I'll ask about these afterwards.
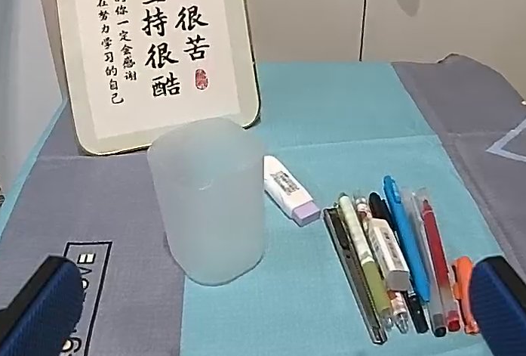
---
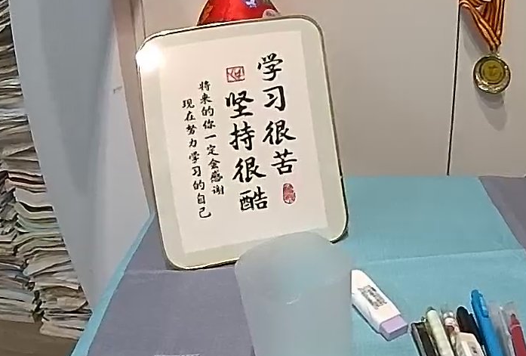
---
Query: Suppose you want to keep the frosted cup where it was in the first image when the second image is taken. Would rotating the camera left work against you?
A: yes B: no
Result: A: yes
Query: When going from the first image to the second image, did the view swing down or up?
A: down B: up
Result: B: up
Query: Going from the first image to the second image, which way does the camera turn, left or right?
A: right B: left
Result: B: left
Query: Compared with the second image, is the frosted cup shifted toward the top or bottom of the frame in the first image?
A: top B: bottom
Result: A: top
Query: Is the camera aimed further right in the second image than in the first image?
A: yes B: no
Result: B: no
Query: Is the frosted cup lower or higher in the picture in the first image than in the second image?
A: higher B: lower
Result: A: higher
